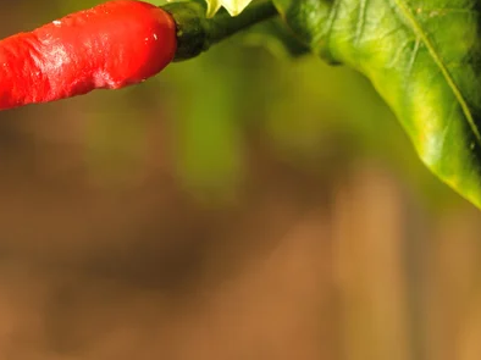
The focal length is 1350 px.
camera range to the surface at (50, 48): 6.0 inches.
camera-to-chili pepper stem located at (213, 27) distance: 6.4 inches.
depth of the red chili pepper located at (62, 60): 5.9 inches.
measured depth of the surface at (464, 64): 6.5 inches.
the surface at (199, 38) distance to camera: 6.3 inches.
